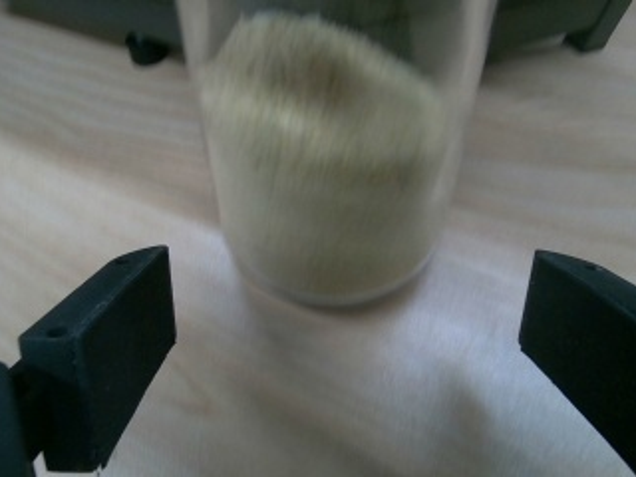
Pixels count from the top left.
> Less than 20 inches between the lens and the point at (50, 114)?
Yes
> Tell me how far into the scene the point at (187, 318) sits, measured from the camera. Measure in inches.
6.2 inches
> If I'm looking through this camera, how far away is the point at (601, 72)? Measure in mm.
232 millimetres
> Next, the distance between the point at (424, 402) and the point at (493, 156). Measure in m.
0.120 metres
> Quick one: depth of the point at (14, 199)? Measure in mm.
184 millimetres
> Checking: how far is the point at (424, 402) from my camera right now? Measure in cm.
14.6 centimetres
